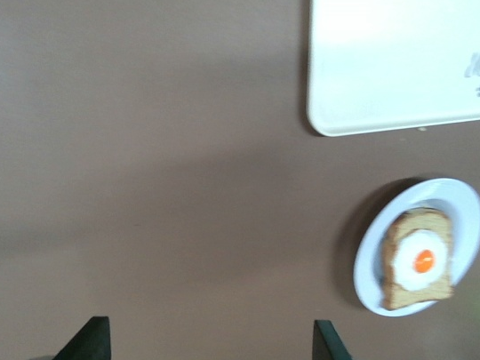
<question>How far are the pincers' tips from the plate seen at (449, 196) in metres?</question>
<answer>0.439</answer>
